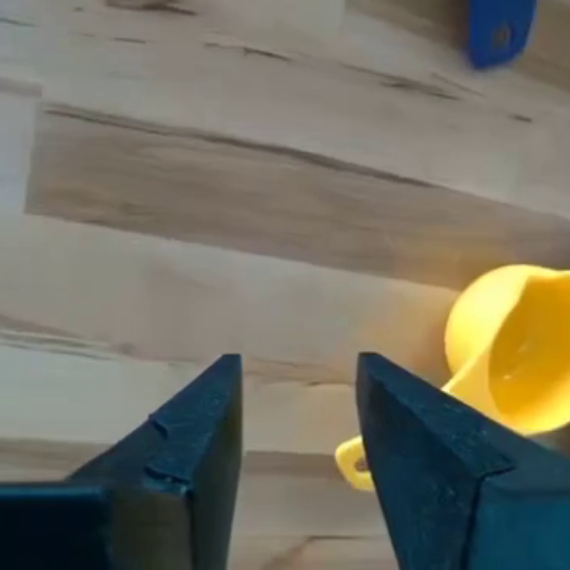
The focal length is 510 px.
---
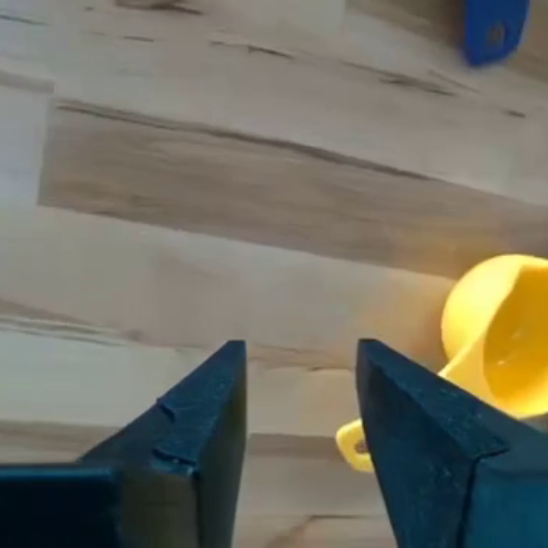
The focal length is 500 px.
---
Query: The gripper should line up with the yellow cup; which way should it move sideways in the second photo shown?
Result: right
